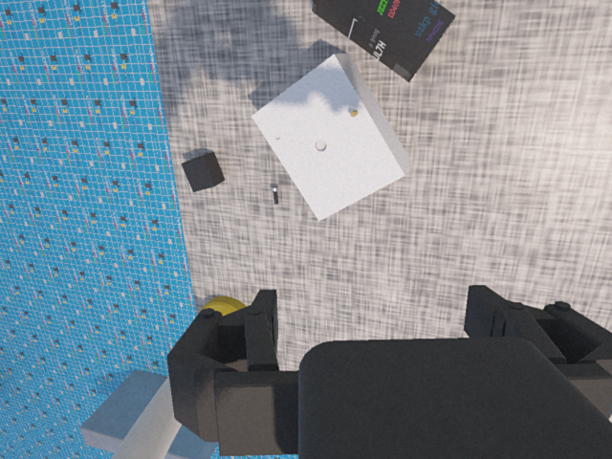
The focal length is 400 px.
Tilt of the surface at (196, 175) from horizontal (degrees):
0
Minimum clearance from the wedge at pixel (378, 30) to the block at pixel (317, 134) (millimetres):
11
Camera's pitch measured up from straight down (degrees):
29
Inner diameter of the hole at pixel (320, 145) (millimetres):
12
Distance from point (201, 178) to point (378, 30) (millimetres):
260
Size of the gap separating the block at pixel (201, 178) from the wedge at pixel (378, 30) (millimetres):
199
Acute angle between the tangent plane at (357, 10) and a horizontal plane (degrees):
55
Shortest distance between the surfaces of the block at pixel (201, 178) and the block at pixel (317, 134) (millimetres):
101
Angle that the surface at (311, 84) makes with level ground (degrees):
0
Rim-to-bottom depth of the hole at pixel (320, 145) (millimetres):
5
